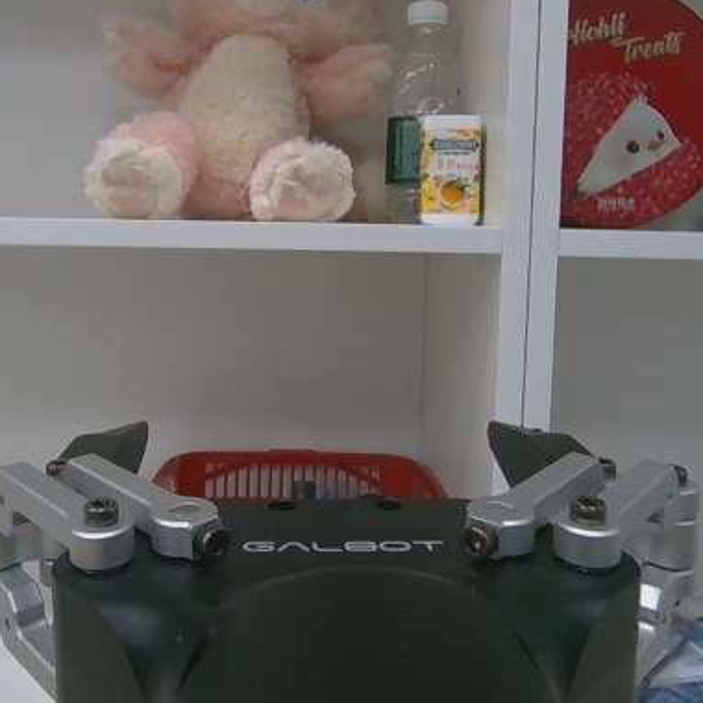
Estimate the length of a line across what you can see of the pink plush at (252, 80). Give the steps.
Real size: about 22.9 cm
Edge pixels: (108, 61), (381, 98)
Size in the image = sqrt((381 - 108)^2 + (98 - 61)^2) = 275 px
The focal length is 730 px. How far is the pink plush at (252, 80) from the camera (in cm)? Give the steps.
Distance from the camera = focal length * real size / size in the image = 730 * 22.9 / 275 = 60.8 cm
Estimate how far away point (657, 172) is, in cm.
64.8
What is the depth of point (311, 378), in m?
0.74
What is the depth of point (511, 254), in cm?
48.9
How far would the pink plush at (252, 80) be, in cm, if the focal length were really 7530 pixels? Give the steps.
Distance from the camera = focal length * real size / size in the image = 7530 * 22.9 / 275 = 627.0 cm
